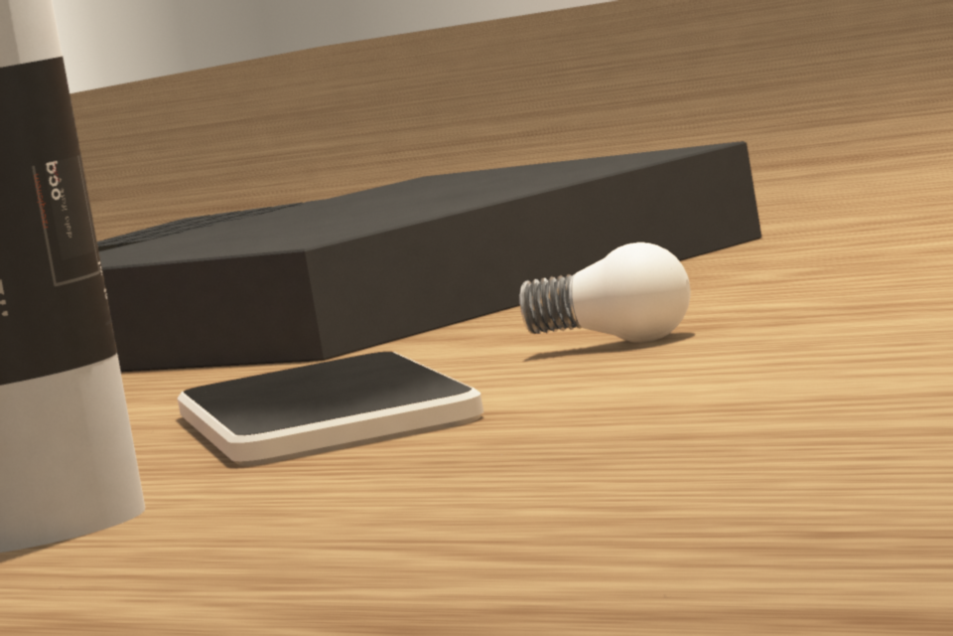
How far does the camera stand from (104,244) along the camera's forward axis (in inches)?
64.01

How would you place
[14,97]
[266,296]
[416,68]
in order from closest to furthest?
[14,97], [266,296], [416,68]

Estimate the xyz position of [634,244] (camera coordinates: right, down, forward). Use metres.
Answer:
(0.047, -0.022, 1.002)

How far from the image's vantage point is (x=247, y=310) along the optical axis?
1.128 m

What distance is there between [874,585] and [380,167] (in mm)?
1618

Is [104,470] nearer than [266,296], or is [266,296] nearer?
[104,470]

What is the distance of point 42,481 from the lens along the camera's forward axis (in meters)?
0.809

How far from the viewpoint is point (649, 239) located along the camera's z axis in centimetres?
122.2

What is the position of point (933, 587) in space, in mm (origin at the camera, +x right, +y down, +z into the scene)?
(80, 47, 584)

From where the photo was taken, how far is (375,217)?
1.195 meters

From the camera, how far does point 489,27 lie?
631.4 centimetres

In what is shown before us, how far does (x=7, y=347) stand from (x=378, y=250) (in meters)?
0.332

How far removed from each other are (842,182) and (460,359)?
1.481ft

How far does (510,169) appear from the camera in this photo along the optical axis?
1.333 m

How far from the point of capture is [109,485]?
821mm

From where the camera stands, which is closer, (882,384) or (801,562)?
(801,562)

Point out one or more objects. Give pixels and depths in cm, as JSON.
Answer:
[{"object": "phone", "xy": [327, 406], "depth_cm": 91.6}]

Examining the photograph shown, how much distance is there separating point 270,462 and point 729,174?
409 millimetres
